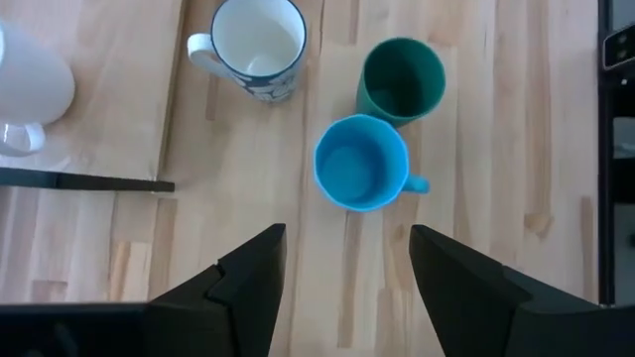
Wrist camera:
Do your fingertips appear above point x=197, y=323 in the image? yes
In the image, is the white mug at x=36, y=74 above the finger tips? yes
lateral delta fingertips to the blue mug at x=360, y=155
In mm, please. right: 37
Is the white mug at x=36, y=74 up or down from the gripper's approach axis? up
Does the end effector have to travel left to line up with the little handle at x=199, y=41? yes
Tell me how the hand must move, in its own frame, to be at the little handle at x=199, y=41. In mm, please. left: 119, up: 76 and forward: 217
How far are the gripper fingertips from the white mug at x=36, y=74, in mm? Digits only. 325
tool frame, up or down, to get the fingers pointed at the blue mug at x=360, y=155 down
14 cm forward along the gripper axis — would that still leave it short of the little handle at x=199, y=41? yes
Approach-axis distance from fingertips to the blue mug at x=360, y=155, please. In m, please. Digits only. 0.273
